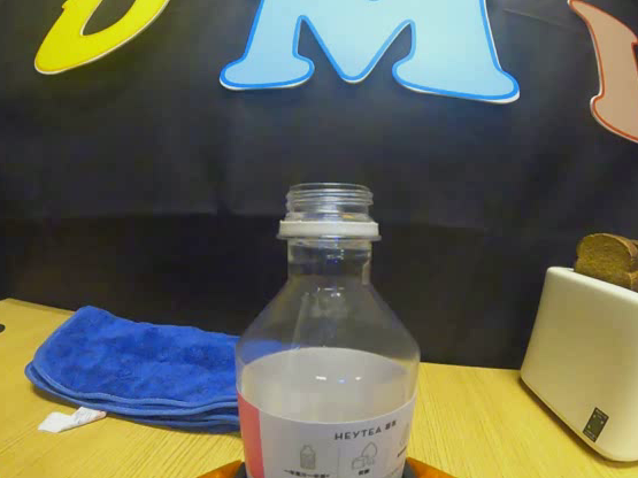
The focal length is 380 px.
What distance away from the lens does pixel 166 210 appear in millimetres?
455

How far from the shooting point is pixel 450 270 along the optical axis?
40.8 centimetres

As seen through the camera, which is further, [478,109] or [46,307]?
[46,307]

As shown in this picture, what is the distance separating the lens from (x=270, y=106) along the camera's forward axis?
42.8 centimetres

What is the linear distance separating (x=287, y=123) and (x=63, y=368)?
39.6cm

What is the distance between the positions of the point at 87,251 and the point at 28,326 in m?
0.180

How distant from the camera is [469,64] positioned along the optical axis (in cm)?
39.3

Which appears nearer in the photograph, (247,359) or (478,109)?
(247,359)

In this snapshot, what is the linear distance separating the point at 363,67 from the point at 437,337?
0.387 m

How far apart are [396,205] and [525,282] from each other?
0.189 m

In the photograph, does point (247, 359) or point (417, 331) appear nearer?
point (247, 359)

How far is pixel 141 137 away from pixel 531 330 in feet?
1.928

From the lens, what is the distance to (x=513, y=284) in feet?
1.299

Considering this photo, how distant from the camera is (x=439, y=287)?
1.346ft

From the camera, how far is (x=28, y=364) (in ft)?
0.874

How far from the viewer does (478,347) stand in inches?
15.96

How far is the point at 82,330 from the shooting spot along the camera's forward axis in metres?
0.365

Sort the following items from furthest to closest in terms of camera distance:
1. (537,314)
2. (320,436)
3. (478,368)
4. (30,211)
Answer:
(30,211) > (478,368) > (537,314) > (320,436)

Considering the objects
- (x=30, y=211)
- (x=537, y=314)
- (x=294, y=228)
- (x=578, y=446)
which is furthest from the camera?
(x=30, y=211)

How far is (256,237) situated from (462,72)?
0.349 metres

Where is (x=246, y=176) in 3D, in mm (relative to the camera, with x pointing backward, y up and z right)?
(-436, 88, -86)

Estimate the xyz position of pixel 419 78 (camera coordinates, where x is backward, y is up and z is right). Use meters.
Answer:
(-0.402, 0.229, 0.118)

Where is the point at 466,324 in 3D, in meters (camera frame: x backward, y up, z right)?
(-0.407, -0.111, 0.178)
